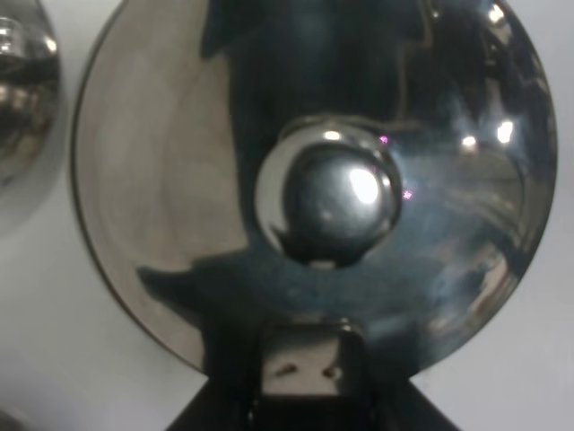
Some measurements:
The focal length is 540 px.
the surface at (102, 324) z distance from camera ... 19 centimetres
the surface at (29, 231) depth value ... 20 centimetres
distance from camera to the surface at (39, 39) ... 19 centimetres
the surface at (39, 217) depth value ... 20 centimetres
distance the surface at (39, 39) to the surface at (39, 217) ... 6 centimetres
the surface at (534, 390) distance from lens ... 17 centimetres
the surface at (480, 400) depth estimate ... 17 centimetres
